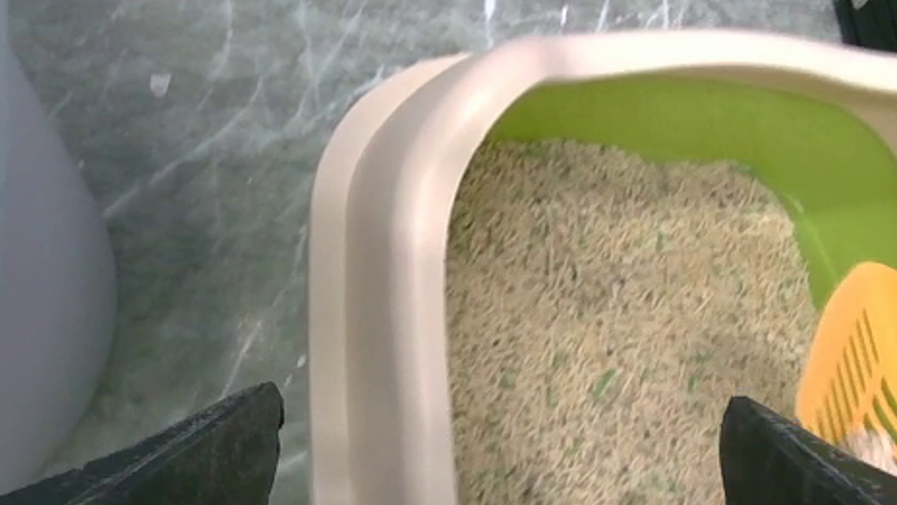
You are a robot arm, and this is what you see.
What sideways direction in this view does the litter box at [890, 153] need to be moved for it to be in line with the gripper?
left
Is the gripper's fingertip position short of the litter box at [890, 153] after moving 40 cm forward?
nope
